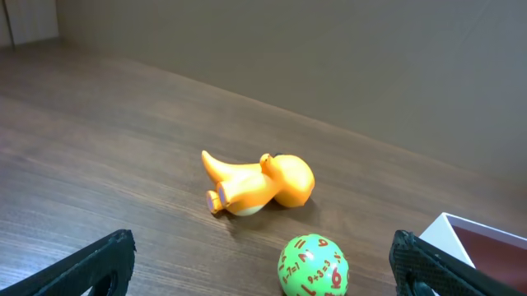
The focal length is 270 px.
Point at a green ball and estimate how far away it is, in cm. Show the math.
Position in the image: (314, 275)
Opposite edges: (277, 264), (347, 264)
Span in pixels = 347 - 277 = 70 px
Real span ≈ 6.3 cm
Depth = focal length · real span / span in pixels = 270 · 6.3 / 70 = 24.3 cm
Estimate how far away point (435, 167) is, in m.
0.60
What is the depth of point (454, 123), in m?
0.59
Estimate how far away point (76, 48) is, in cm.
59.4
